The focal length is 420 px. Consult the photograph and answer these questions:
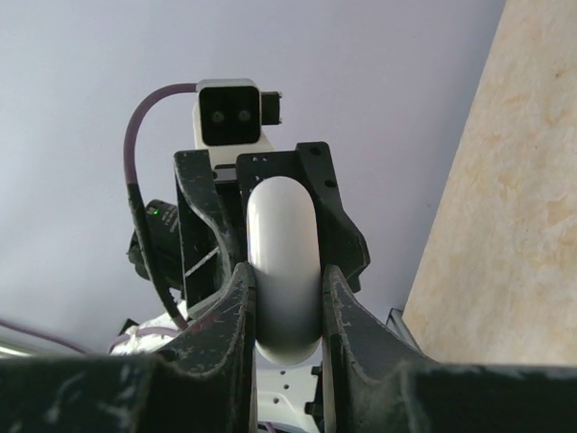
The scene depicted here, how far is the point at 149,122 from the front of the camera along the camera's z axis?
0.767 m

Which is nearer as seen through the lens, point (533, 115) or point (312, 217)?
point (312, 217)

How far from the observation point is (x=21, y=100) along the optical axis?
77.8cm

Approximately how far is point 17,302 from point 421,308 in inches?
30.32

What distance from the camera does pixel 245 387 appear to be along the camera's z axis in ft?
0.295

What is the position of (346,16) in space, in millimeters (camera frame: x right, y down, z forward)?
(103, -353, 727)

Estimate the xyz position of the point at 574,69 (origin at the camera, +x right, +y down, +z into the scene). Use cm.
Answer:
(30.2, -15.5, 41.8)

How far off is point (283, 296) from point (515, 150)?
47.1cm

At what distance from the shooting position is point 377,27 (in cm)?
72.6

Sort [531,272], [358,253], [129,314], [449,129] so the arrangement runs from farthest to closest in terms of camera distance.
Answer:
1. [129,314]
2. [449,129]
3. [531,272]
4. [358,253]

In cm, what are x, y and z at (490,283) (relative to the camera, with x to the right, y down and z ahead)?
(23.5, 7.8, 47.0)

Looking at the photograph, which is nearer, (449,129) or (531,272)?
(531,272)

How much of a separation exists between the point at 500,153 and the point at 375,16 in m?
0.354

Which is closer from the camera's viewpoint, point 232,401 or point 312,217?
point 232,401

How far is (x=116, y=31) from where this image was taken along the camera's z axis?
2.461 ft

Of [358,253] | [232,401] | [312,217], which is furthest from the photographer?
[358,253]

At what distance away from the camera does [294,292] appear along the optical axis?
13.3cm

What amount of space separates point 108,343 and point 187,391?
896 millimetres

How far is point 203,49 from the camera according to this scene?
0.747 m

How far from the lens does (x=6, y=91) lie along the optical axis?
0.778 meters

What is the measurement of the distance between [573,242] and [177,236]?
1.101ft

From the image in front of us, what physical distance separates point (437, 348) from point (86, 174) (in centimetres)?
67.9

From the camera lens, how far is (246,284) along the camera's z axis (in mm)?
120
